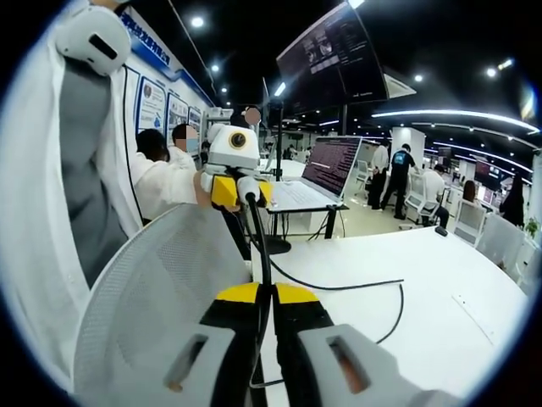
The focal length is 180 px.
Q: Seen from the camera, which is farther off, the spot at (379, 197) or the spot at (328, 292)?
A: spot at (379, 197)
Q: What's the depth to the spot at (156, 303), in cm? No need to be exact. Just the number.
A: 16
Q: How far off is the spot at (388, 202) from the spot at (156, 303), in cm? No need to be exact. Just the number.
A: 448
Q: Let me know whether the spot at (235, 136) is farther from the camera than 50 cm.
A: no
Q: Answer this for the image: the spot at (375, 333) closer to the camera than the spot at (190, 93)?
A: yes
